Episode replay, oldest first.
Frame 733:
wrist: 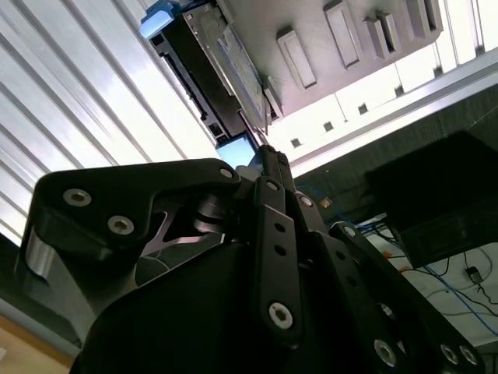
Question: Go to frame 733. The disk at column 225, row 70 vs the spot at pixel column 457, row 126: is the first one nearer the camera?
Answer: Yep

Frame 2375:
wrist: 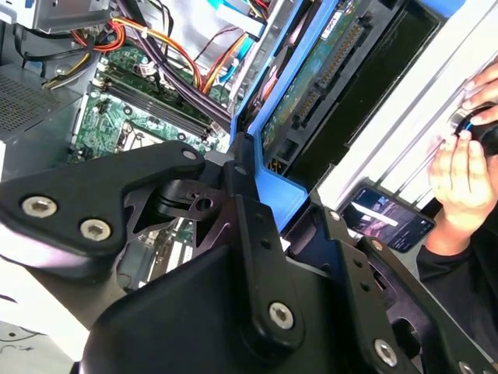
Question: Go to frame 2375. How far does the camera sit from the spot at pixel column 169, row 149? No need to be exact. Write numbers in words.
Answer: Eleven centimetres

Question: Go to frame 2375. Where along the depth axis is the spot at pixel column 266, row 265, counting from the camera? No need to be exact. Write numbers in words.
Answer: Eight centimetres

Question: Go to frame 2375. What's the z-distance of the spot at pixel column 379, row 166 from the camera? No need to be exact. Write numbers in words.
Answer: Forty-six centimetres

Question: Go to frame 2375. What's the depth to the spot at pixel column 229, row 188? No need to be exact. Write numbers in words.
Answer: Ten centimetres

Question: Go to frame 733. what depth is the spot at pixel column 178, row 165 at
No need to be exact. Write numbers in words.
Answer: Ten centimetres

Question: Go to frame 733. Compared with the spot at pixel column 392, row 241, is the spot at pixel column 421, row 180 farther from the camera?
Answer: Nope

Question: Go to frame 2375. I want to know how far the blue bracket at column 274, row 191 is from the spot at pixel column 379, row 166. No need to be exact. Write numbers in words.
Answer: Thirty-eight centimetres

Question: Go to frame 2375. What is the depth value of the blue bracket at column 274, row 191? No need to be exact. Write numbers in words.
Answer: Thirteen centimetres

